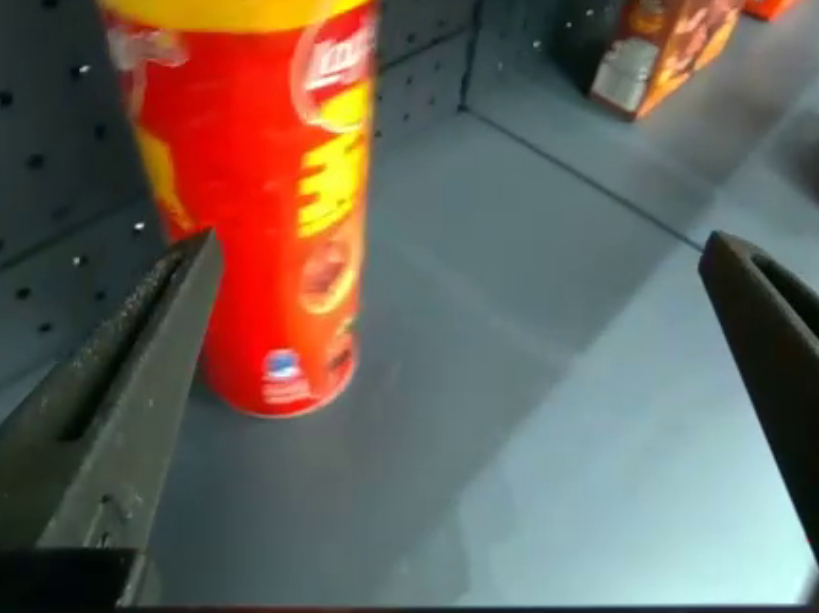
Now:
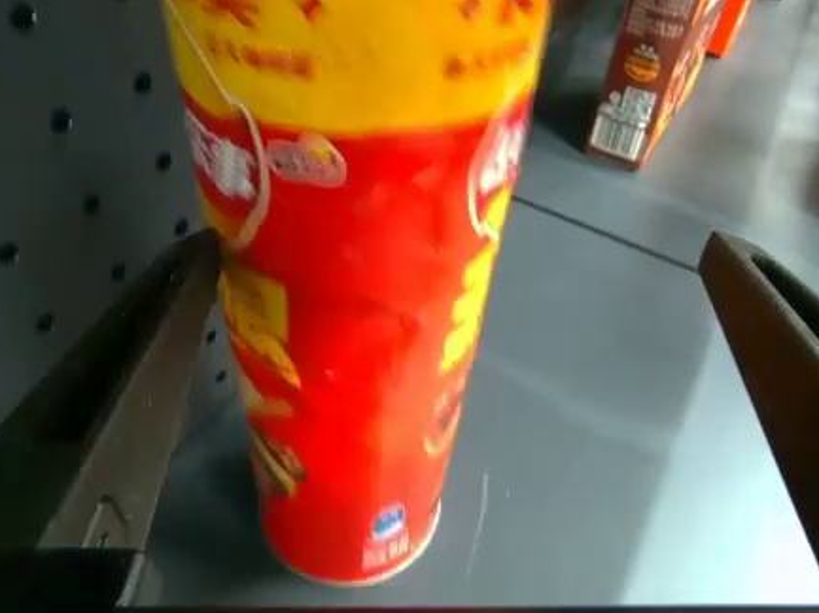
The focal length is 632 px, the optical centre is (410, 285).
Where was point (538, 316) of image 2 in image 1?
[488, 238]
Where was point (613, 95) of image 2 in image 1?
[617, 44]
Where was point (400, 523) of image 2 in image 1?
[293, 368]
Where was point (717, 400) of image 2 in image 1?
[628, 334]
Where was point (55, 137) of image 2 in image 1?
[46, 12]
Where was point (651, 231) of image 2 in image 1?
[631, 182]
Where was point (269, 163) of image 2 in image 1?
[145, 43]
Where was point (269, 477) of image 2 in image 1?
hidden
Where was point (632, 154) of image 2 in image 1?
[630, 104]
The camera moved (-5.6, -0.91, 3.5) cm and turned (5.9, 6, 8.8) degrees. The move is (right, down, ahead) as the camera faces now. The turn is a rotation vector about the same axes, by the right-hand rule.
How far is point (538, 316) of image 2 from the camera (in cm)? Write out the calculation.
In image 1: (488, 238)
Lens distortion: small
Without the rotation = (488, 238) rotated by (-5.9, -6, -8.8) degrees = (418, 297)
Disparity in x = 418 - 538 = -120 px
Pixels from centre = 418 - 410 = 8 px
Depth = (focal length · move right - pixels from centre · move ahead) / disparity = (632 · (-5.6) - 8 · 3.5) / (-120) = (-3539.2 - 28) / (-120) = -3567.2 / (-120) = 29.7 cm
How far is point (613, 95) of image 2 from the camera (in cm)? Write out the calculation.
In image 1: (617, 44)
Lens distortion: small
Without the rotation = (617, 44) rotated by (-5.9, -6, -8.8) degrees = (509, 99)
Disparity in x = 509 - 613 = -104 px
Pixels from centre = 509 - 410 = 99 px
Depth = (focal length · move right - pixels from centre · move ahead) / disparity = (632 · (-5.6) - 99 · 3.5) / (-104) = (-3539.2 - 346.5) / (-104) = -3885.7 / (-104) = 37.4 cm
